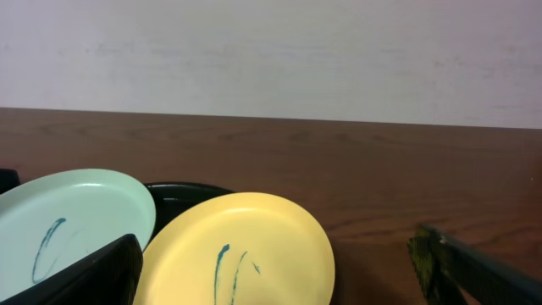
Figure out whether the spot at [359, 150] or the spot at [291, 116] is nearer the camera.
the spot at [359, 150]
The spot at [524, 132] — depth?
approximately 56.1 cm
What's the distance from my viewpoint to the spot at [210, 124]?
approximately 58.6 cm
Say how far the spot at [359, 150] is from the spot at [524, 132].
approximately 37.1 cm
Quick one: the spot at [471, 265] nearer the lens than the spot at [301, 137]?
yes
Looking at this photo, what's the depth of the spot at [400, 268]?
approximately 28.5 cm
